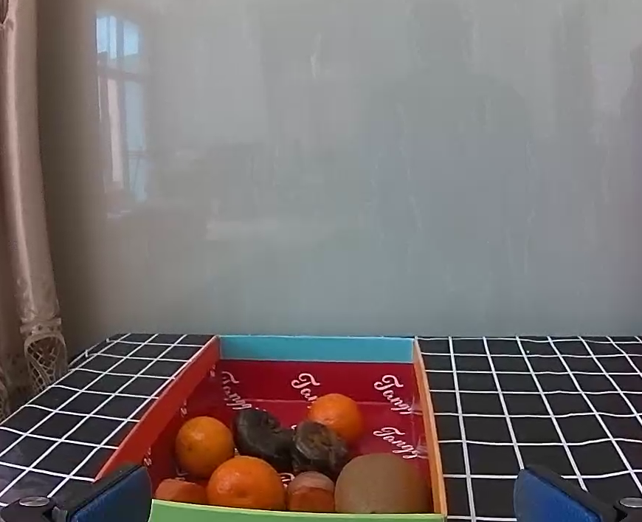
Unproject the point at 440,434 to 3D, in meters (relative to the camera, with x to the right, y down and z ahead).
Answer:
(0.091, 0.130, 0.396)

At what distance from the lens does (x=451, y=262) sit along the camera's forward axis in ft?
2.109

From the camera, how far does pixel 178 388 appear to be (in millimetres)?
364

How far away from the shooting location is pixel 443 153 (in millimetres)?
625

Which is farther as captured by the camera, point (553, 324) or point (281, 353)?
point (553, 324)

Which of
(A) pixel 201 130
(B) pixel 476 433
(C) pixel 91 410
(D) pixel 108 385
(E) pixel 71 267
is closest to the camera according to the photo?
(B) pixel 476 433

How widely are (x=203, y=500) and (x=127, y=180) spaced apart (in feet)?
1.664

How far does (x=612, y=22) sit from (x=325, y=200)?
1.399 feet

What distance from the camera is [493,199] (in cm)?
62.4

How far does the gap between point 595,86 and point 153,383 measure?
1.960 ft

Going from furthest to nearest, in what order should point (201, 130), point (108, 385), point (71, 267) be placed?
point (71, 267)
point (201, 130)
point (108, 385)

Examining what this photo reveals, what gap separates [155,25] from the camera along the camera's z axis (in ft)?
2.134

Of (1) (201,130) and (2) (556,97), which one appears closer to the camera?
(2) (556,97)

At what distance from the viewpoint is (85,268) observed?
71.7cm

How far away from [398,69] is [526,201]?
21.6 cm

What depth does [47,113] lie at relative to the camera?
69.1 centimetres

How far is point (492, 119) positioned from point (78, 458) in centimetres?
55.0

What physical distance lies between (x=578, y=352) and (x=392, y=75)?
377 mm

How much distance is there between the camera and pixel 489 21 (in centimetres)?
59.1

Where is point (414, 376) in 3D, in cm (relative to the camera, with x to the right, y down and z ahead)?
(7.3, 8.9, 42.0)

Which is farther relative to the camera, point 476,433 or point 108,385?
point 108,385

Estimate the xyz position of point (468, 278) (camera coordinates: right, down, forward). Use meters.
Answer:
(0.176, 0.019, 0.642)

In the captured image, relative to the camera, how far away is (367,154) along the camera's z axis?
0.639 metres
